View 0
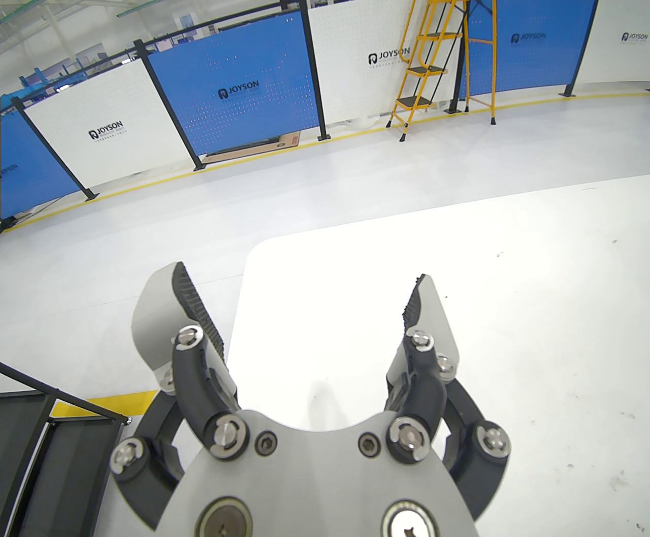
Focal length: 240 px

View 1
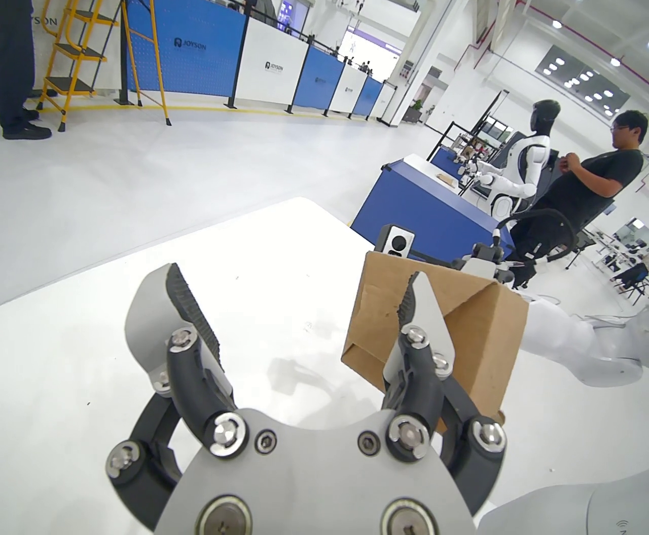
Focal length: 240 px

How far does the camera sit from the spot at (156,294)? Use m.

0.08

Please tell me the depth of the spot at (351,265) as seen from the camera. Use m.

0.64

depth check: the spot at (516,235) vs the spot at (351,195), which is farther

spot at (351,195)

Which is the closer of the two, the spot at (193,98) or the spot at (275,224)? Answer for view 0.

spot at (275,224)

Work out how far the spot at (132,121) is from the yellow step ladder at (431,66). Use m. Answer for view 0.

2.73

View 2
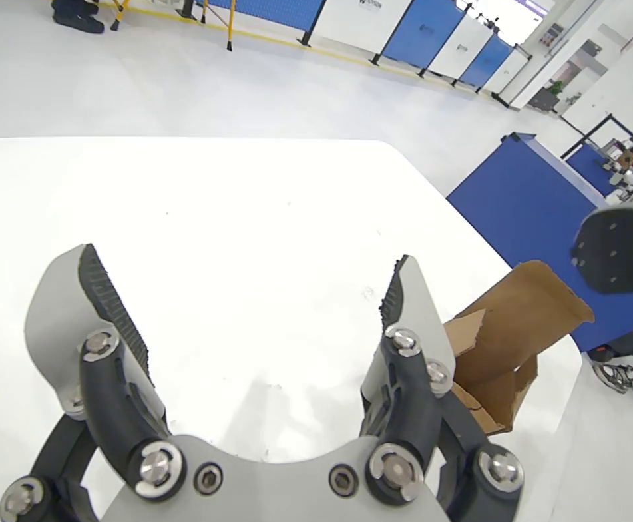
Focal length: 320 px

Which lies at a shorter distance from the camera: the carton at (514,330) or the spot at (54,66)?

carton at (514,330)

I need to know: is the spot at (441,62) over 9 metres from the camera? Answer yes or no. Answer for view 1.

no

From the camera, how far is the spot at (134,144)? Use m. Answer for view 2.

0.37

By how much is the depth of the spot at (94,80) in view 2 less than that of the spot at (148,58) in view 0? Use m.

0.45

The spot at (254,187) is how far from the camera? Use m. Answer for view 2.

0.44

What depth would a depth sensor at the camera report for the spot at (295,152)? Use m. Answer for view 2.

0.55

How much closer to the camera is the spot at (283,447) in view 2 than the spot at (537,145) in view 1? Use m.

1.42

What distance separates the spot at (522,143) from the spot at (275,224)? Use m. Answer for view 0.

2.09

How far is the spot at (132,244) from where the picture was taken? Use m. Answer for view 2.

0.29

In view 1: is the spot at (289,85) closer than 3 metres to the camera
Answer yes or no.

no

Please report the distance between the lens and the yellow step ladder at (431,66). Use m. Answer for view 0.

1.94

